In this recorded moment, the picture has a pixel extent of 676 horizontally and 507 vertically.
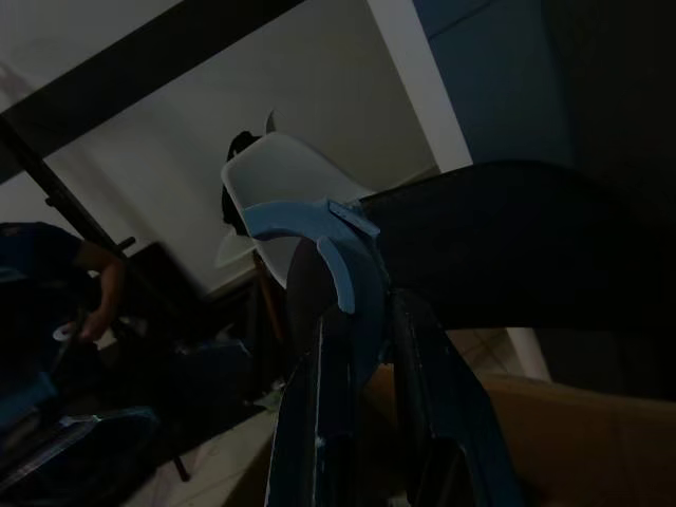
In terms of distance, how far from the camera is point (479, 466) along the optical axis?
0.205 feet

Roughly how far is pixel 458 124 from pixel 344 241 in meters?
0.419

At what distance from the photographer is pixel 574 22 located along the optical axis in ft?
1.405

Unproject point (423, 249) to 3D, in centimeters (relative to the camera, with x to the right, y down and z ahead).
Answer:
(9.0, 0.6, 44.4)

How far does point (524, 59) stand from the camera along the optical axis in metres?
0.468

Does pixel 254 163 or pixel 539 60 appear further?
pixel 254 163

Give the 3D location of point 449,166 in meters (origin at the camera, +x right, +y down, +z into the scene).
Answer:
(0.156, -0.106, 0.587)

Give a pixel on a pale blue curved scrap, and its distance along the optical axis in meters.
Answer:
(316, 239), 0.110 meters

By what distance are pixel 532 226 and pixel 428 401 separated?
37.3 centimetres

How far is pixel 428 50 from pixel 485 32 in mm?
62

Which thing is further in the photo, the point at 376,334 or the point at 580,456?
the point at 580,456

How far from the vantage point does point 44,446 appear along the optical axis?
0.122m

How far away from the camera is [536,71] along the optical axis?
18.72 inches

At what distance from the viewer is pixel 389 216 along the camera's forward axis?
45.5 cm

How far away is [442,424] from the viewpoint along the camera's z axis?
67 mm

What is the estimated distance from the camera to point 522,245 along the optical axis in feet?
1.329

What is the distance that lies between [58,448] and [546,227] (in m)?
0.393

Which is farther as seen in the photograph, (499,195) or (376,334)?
(499,195)
